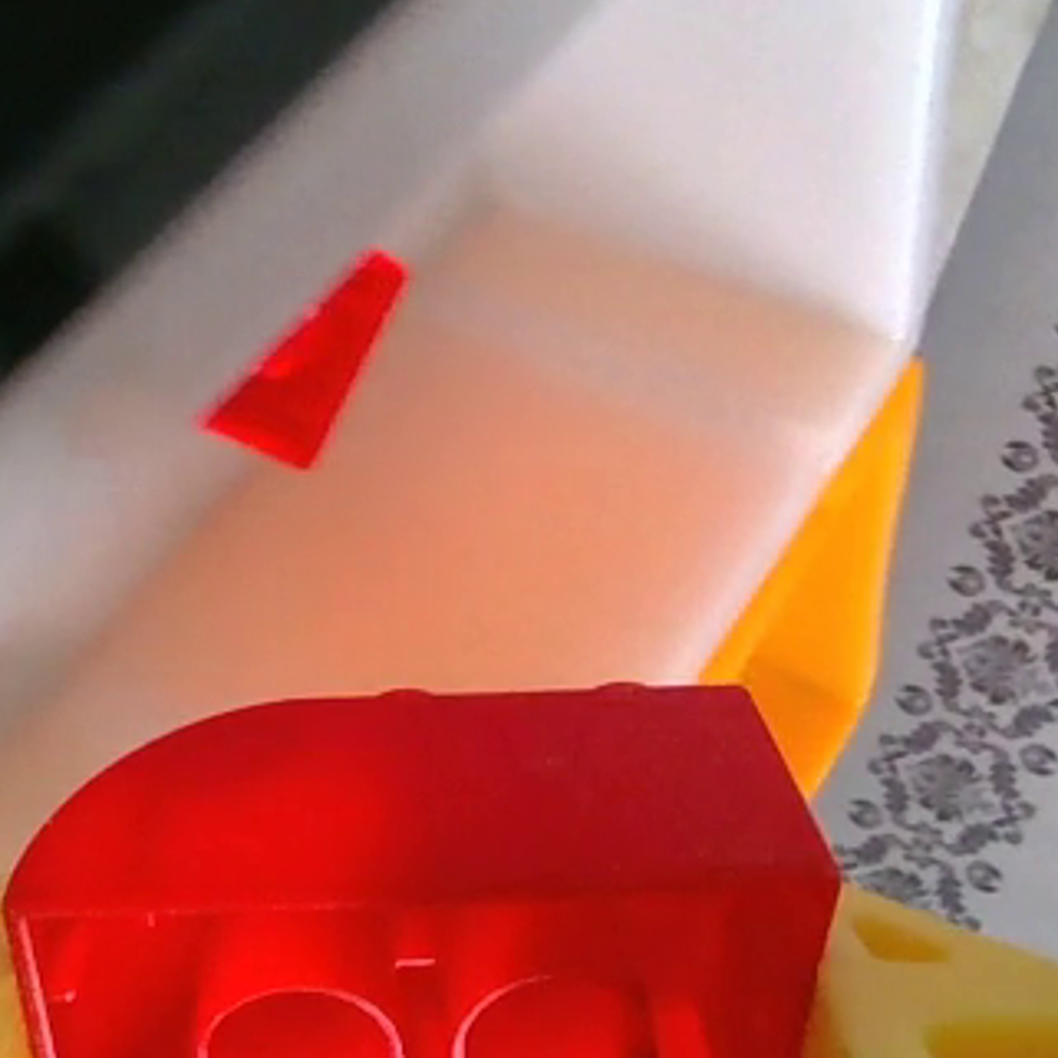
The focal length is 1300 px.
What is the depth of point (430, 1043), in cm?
7.7
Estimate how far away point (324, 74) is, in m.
0.077
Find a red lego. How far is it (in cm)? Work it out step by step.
Position in the image: (410, 964)
Endpoints: (21, 984), (821, 950)
Size in the image = sqrt((821 - 21)**2 + (984 - 950)**2) = 801 px
True size ~ 4.7 cm
Depth = focal length * true size / size in the image = 1300 * 4.7 / 801 = 7.6 cm
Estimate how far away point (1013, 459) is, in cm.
55.6
